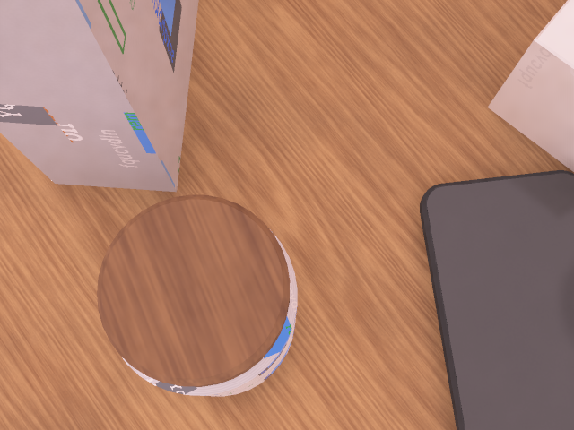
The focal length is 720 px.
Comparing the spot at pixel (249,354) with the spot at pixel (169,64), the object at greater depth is the spot at pixel (169,64).
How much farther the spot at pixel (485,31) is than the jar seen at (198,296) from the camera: 126 mm.
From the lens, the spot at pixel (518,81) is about 291 mm away.
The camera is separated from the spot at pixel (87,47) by 186 mm.
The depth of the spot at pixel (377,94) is 327 mm.
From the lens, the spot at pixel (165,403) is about 293 mm away.
